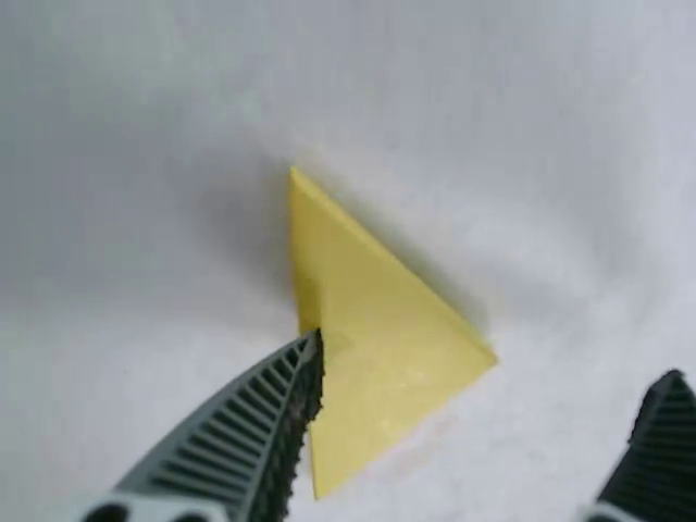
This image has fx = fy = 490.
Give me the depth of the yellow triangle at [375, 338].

~12.7 centimeters

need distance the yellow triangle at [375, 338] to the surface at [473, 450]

~5.0 centimeters

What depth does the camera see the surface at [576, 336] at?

~13.0 centimeters

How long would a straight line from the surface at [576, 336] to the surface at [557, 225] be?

~3.2 centimeters

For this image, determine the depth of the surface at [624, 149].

~11.2 centimeters

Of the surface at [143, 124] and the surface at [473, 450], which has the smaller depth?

the surface at [143, 124]

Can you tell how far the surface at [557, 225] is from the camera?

~11.9 centimeters

